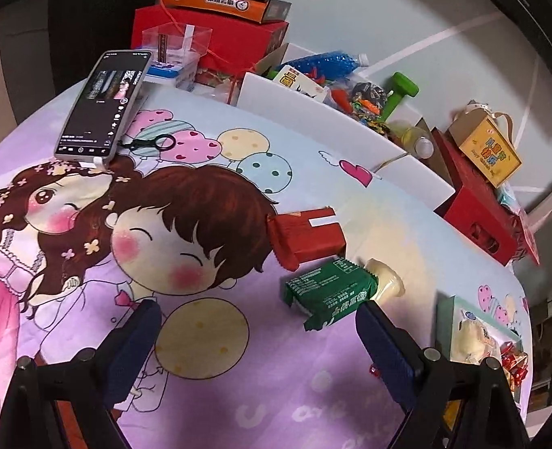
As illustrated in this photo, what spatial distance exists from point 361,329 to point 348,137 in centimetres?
31.6

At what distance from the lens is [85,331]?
125 mm

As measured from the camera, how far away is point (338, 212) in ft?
0.879

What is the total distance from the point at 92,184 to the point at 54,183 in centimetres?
4.4

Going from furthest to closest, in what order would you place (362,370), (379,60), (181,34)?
(379,60)
(181,34)
(362,370)

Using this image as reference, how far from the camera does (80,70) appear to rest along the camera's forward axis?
0.308 metres

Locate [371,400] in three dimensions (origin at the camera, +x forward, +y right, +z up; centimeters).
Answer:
(16.8, 8.8, -15.2)

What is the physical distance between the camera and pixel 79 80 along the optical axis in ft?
1.059

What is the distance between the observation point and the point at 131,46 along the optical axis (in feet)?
1.216

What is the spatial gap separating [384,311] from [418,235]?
14.4 centimetres

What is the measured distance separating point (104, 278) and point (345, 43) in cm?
66.1

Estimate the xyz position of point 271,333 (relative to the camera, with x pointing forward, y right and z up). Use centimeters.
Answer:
(17.5, -0.3, -8.1)

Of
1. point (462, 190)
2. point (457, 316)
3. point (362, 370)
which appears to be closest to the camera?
point (362, 370)

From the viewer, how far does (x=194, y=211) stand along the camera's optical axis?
0.674 ft

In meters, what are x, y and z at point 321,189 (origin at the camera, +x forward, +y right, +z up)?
(0.277, 0.051, 0.040)

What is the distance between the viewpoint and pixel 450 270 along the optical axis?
0.991ft

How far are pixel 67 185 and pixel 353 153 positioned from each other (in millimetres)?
379

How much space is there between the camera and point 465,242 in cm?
36.9

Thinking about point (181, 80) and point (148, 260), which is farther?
point (181, 80)

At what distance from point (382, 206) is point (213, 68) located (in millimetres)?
405

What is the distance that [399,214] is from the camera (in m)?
0.314

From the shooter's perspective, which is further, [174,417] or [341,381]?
[341,381]

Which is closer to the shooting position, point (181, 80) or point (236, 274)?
point (236, 274)
